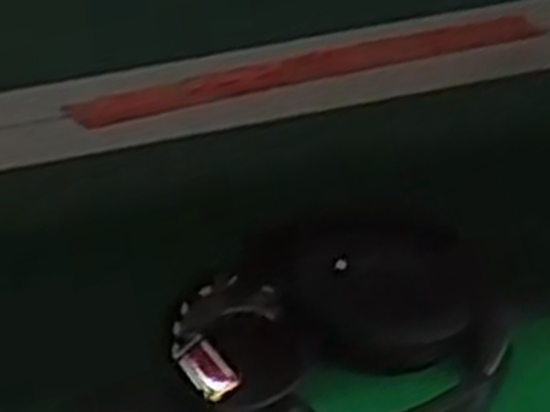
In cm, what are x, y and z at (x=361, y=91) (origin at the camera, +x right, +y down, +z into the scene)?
(5.7, -7.5, 72.4)

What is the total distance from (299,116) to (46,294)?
0.773ft

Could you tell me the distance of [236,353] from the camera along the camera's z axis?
537 millimetres

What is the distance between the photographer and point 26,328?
2.672ft

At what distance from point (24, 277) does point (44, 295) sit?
20 mm

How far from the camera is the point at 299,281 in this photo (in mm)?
548

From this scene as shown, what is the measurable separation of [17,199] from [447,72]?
12.50 inches

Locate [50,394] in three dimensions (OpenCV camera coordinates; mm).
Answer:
(-164, 139, 809)

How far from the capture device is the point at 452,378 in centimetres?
50.3

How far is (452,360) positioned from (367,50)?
27.6 cm

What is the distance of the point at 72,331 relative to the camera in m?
0.807

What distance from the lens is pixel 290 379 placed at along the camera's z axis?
0.512m

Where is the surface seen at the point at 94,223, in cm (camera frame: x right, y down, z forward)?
(-12.8, 1.3, 79.1)

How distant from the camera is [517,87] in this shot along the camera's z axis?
789 mm

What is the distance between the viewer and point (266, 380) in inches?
20.40

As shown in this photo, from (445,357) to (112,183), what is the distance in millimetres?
341

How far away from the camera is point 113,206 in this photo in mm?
786
